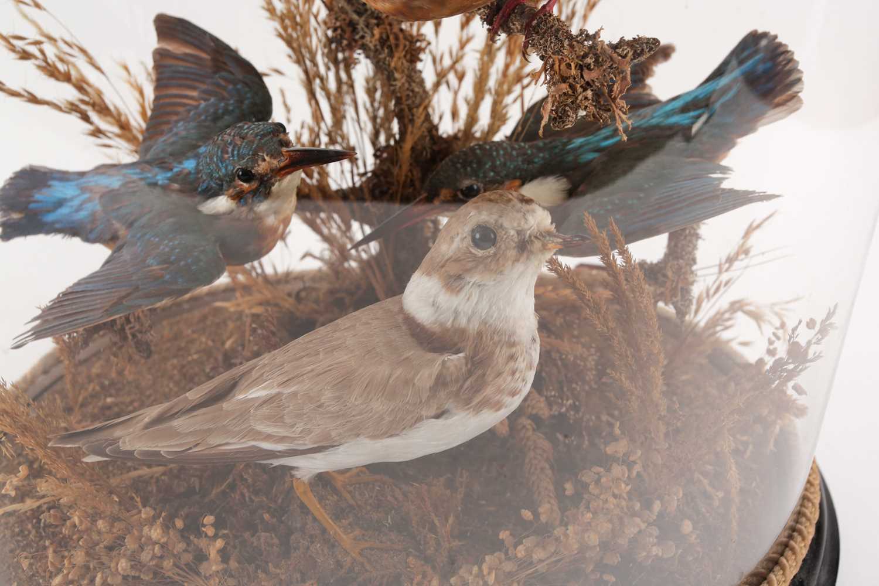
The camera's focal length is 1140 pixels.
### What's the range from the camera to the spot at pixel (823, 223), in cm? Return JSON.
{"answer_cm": 40.7}

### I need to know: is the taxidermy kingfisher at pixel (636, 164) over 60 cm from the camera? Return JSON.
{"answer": false}

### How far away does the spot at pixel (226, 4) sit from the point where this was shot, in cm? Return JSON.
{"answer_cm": 35.5}

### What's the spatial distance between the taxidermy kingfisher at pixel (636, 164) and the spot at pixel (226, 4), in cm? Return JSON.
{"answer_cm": 13.8}

